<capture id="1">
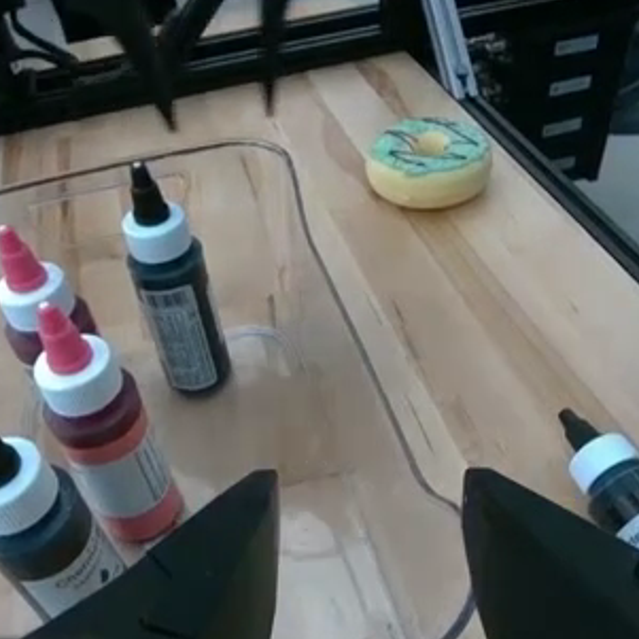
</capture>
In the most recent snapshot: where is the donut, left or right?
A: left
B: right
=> B
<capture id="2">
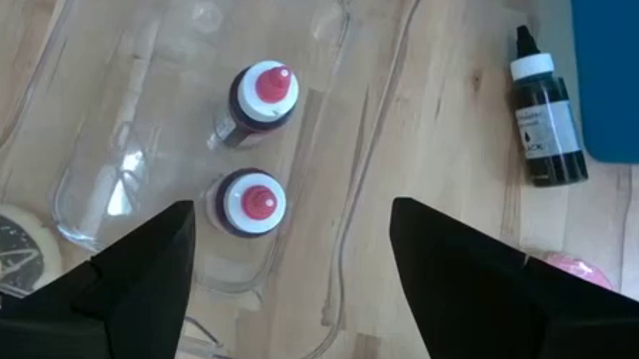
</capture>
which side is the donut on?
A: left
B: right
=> A
